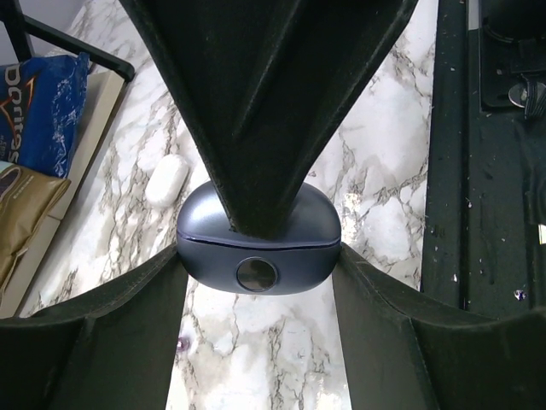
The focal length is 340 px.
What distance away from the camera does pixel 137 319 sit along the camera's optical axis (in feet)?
0.297

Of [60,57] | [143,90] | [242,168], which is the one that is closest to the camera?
[242,168]

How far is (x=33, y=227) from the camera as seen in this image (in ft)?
1.254

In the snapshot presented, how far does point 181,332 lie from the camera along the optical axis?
12.52 inches

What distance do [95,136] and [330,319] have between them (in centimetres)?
40.6

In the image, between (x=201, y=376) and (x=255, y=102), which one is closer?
(x=255, y=102)

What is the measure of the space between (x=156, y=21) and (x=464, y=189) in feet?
0.957

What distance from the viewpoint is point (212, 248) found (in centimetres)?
11.9

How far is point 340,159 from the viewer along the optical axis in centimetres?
34.0

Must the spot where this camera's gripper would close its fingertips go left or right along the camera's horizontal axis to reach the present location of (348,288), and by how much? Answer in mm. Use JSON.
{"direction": "right", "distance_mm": 31}

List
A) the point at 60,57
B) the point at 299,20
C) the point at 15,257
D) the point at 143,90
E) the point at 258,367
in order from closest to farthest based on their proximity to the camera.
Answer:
the point at 299,20 → the point at 258,367 → the point at 15,257 → the point at 60,57 → the point at 143,90

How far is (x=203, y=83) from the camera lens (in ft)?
0.269

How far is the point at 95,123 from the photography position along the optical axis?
468 mm

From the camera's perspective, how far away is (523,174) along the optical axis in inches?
10.84

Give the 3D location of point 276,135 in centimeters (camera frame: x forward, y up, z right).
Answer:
(9.4, 2.1, 0.0)

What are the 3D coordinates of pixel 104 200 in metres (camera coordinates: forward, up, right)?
(0.432, 0.011, -0.222)

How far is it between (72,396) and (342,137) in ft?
1.068

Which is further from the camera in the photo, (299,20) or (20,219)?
(20,219)

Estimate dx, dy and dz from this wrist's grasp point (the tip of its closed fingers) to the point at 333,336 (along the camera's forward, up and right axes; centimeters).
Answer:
(12.2, -8.5, 5.4)

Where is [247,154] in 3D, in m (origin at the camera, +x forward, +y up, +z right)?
(0.095, 0.016, -0.008)

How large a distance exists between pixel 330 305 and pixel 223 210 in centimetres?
19.4

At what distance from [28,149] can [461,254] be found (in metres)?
0.522

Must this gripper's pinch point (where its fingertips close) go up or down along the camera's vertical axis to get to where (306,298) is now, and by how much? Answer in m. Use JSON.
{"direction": "down", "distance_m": 0.059}

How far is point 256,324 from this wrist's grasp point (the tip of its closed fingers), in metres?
0.170

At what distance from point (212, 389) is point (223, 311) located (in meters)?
0.065

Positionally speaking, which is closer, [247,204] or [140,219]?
[247,204]

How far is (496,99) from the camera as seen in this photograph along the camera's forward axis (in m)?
0.305
